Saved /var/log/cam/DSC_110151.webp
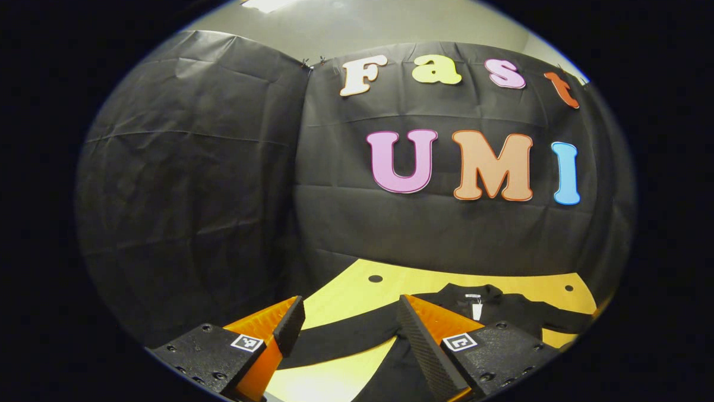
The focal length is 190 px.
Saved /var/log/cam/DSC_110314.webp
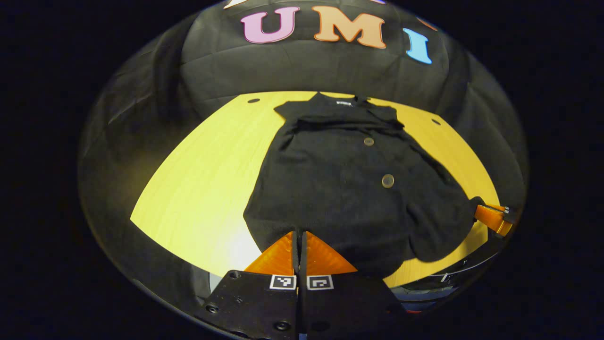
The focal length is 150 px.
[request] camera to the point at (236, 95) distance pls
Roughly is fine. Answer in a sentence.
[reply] I'd say 651 mm.
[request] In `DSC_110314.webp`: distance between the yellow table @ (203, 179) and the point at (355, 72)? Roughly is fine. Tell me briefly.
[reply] About 761 mm, straight-line.
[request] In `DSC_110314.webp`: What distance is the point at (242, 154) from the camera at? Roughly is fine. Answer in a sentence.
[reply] That's 301 mm.
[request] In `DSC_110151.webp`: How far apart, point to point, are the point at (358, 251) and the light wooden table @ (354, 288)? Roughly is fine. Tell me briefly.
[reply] Just about 305 mm.
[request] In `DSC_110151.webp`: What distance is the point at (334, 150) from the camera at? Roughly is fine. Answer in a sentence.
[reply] That's 888 mm.
